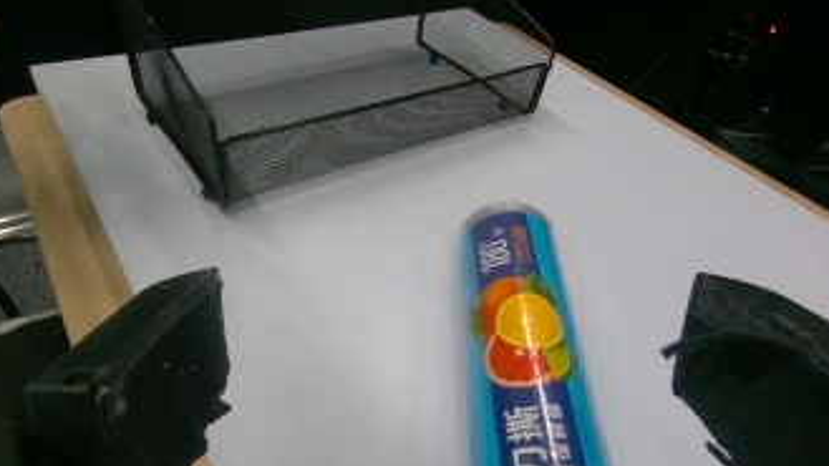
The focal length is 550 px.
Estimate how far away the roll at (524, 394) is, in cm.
23.9
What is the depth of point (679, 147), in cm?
51.0
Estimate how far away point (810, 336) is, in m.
0.069
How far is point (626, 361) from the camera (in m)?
0.322
